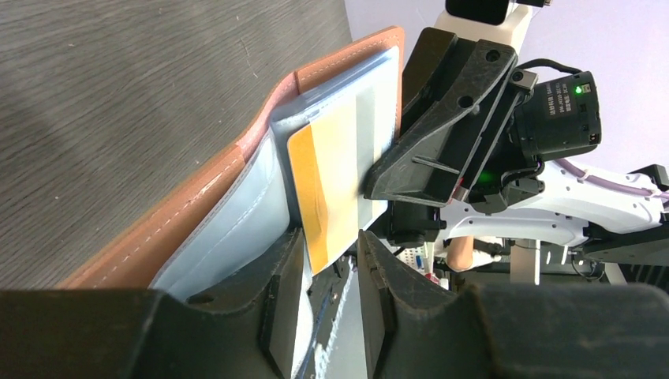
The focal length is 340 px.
- How far does the camera sit from the spot at pixel (642, 245) (m)? Just the number.
= 0.412
- Camera-wise, the spot at pixel (597, 114) or the spot at pixel (120, 155), which is closer?
= spot at pixel (120, 155)
- How far off is the spot at pixel (642, 245) from the spot at pixel (120, 155) (m)? Just the number.
= 0.552
- Tell me by how much the spot at pixel (262, 64) is farther from the camera than the spot at pixel (495, 77). Report lengths in m. Just the number.
= 0.154
- How far does the camera sit from the spot at pixel (339, 78) (m)? Just the number.
= 0.122
- What is the true 3D distance from the spot at pixel (262, 64) to the spot at pixel (31, 253) (m)? Just the number.
= 0.254
- What is the distance between the camera and the spot at pixel (31, 253) (m)? Just the number.
= 0.152
- Can you measure the spot at pixel (495, 77) to the spot at pixel (597, 114) (m)? Just the number.
= 0.125
